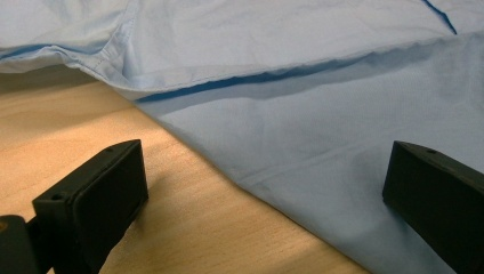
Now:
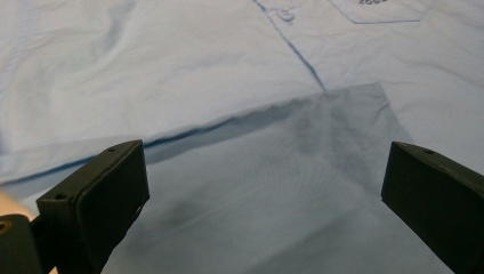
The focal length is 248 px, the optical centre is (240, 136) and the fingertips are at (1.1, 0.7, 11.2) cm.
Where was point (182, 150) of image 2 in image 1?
[311, 85]
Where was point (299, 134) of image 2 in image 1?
[440, 77]
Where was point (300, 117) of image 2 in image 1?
[443, 58]
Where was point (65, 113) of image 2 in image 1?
[190, 42]
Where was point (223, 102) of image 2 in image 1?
[348, 43]
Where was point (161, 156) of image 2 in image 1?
[290, 90]
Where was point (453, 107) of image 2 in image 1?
out of view
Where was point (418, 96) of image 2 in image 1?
out of view
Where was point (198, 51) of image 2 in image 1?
out of view
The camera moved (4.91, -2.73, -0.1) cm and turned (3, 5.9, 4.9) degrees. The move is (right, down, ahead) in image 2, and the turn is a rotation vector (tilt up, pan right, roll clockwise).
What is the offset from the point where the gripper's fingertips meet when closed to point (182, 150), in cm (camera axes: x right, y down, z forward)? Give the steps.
Same point in image 1: (311, 85)
Lens distortion: small
Corrected for the turn = (311, 85) rotated by (-3, -5.9, -4.9) degrees = (280, 95)
Shift in x = 280 - 182 = 98 px
Pixels from centre = 280 - 240 = 40 px
Depth = (focal length * move right - pixels from centre * move ahead) / shift = (248 * 4.91 - 40 * (-0.1)) / 98 = (1217.68 - (-4)) / 98 = 1221.68 / 98 = 12.5 cm
Right of the camera = (x - centre x) * depth / focal length = (182 - 240) * 12.5 / 248 = -2.9 cm
Down from the camera = (y - centre y) * depth / focal length = (150 - 136) * 12.5 / 248 = 0.7 cm
Offset = (right, down, depth) - fingertips = (-2.9, 0.7, 12.5) - (1.1, 0.7, 11.2) = (-4.0, 0.0, 1.3) cm
Between the fingers? maybe
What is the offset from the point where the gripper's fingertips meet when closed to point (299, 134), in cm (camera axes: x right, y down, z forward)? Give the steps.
Same point in image 1: (440, 77)
Lens distortion: small
Corrected for the turn = (440, 77) rotated by (-3, -5.9, -4.9) degrees = (394, 80)
Shift in x = 394 - 299 = 95 px
Pixels from centre = 394 - 240 = 154 px
Depth = (focal length * move right - pixels from centre * move ahead) / shift = (248 * 4.91 - 154 * (-0.1)) / 95 = (1217.68 - (-15.4)) / 95 = 1233.08 / 95 = 13.0 cm
Right of the camera = (x - centre x) * depth / focal length = (299 - 240) * 13.0 / 248 = 3.1 cm
Down from the camera = (y - centre y) * depth / focal length = (134 - 136) * 13.0 / 248 = -0.1 cm
Offset = (right, down, depth) - fingertips = (3.1, -0.1, 13.0) - (1.1, 0.7, 11.2) = (2.0, -0.8, 1.8) cm
Between the fingers? no
